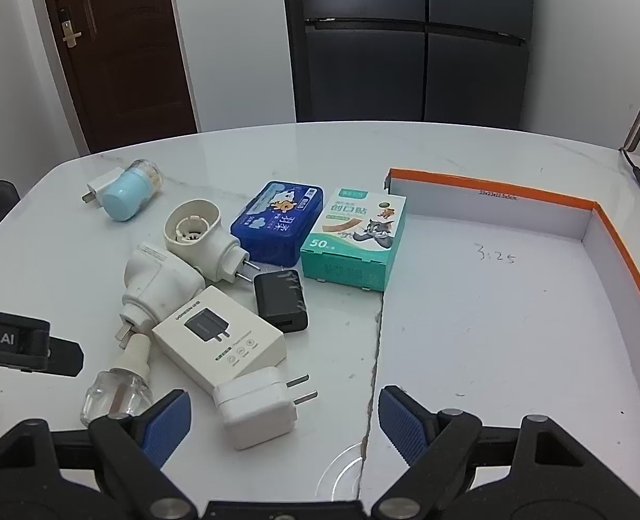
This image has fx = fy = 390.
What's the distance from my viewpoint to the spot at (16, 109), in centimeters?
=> 154.7 centimeters.
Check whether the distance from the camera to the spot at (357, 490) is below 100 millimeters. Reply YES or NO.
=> NO.
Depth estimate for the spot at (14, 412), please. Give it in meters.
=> 0.222 meters.
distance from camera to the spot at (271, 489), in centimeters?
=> 19.5 centimeters.
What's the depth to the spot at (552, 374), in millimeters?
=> 244 millimeters.
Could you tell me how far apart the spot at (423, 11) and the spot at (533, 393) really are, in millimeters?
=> 1281 millimeters.
